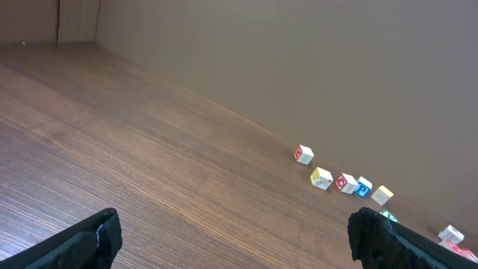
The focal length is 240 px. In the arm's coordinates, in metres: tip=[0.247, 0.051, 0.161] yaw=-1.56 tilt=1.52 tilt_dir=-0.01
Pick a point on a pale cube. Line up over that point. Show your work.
Pale cube: at (321, 176)
Going straight down, the gripper lands: below the picture
Gap right in the picture ≈ 0.239 m
Gap up in the picture ≈ 0.316 m
Picture right, in the arm's axes = (cos(yaw), sin(yaw)) = (cos(-1.56), sin(-1.56)) = (0.011, -1.000)
Picture up, in the arm's axes = (-sin(yaw), cos(yaw)) = (1.000, 0.011)
Move = gap right × picture right + gap up × picture up = 0.239 × (0.011, -1.000) + 0.316 × (1.000, 0.011) = (0.319, -0.236) m
Target = tip + move = (0.247, 0.051) + (0.319, -0.236) = (0.566, -0.185) m
Length of the move = √(0.319² + (-0.236)²) = 0.397 m
Already lined up (within 0.02 m)? 0.397 ≥ 0.02, so no
